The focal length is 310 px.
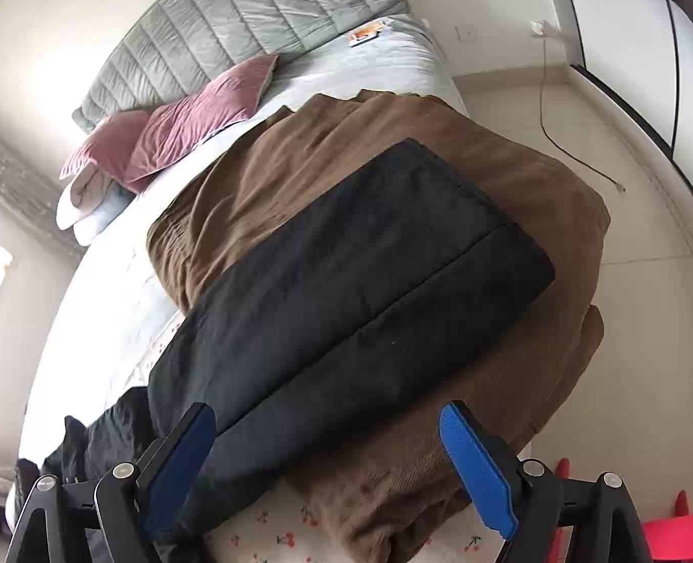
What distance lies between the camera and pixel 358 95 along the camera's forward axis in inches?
15.89

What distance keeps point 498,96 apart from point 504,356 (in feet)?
4.481

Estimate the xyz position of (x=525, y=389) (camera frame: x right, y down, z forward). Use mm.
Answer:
(98, 55, 142)

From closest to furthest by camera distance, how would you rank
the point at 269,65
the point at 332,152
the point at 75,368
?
the point at 332,152
the point at 75,368
the point at 269,65

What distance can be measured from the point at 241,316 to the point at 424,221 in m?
0.144

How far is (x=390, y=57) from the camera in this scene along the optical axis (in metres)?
0.602

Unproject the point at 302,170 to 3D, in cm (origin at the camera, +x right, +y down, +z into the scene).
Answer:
(-5.1, -13.3, 35.4)

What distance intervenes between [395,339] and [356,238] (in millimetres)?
77

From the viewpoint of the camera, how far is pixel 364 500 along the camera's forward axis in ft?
0.404

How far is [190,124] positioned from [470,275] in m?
1.088

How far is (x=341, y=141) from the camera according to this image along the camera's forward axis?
34.0 cm

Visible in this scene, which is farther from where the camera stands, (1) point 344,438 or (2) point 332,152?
(2) point 332,152

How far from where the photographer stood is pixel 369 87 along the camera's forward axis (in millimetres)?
538

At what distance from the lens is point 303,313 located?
19.3 centimetres

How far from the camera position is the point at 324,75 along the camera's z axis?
71.9 cm

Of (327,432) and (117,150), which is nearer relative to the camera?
(327,432)

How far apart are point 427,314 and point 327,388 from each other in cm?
6.6

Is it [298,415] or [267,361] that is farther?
[267,361]

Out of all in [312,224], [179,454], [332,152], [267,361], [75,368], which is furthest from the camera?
[75,368]

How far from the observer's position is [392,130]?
1.001 ft

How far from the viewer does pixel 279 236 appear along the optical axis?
0.798 ft

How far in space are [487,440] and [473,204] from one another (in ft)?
0.466

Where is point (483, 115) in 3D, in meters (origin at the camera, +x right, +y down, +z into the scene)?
(0.543, -0.669, 1.022)
